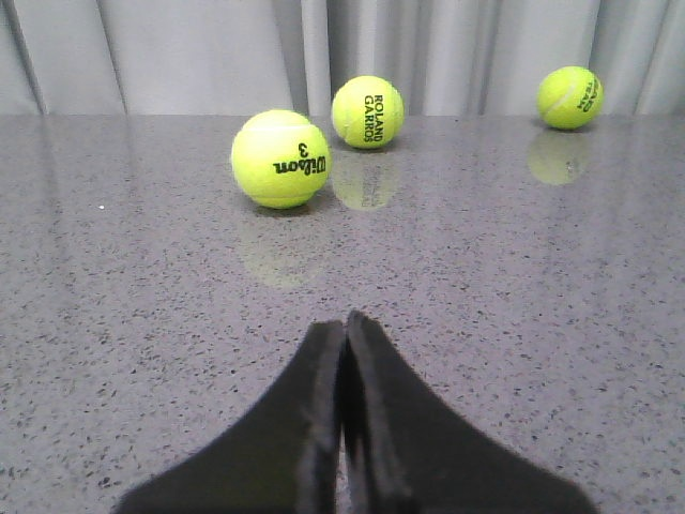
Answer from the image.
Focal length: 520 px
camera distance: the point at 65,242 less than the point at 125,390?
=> No
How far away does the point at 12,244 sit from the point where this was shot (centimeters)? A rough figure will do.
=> 33 cm
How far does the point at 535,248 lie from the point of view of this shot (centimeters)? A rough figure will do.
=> 33 cm
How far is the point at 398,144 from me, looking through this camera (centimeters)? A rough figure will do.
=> 53 cm
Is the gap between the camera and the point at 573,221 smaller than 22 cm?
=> No
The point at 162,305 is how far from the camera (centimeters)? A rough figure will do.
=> 27 cm
